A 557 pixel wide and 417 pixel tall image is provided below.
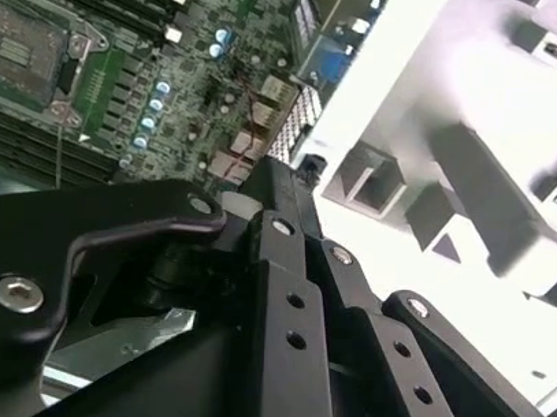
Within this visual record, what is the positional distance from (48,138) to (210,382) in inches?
12.73

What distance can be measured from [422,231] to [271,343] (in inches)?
12.92

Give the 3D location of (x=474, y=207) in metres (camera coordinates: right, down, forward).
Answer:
(0.111, -0.001, 0.317)

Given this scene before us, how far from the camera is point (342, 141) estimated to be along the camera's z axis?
0.654 feet

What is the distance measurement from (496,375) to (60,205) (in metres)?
0.09

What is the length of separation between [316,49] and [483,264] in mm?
282

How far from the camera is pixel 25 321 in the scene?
0.07m

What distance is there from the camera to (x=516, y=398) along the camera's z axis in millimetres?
101

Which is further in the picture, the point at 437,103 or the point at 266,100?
the point at 437,103

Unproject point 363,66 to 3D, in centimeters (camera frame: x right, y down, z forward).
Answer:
(2.8, -4.8, 18.4)

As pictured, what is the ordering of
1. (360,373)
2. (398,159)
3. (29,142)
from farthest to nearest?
1. (398,159)
2. (29,142)
3. (360,373)

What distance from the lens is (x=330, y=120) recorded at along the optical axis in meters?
0.19

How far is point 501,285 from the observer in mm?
453

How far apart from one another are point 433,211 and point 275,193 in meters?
0.27

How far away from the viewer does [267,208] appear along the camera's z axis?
135 mm

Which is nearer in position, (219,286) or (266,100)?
(219,286)

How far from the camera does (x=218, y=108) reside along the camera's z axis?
34.9cm

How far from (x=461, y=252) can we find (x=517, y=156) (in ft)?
0.28

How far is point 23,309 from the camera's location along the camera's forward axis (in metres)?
0.07

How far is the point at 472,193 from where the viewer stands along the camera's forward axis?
32.6 cm

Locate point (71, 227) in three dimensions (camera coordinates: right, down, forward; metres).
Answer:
(-0.033, 0.003, 0.085)

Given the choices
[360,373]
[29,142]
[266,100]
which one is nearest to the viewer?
[360,373]

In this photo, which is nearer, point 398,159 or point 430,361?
point 430,361
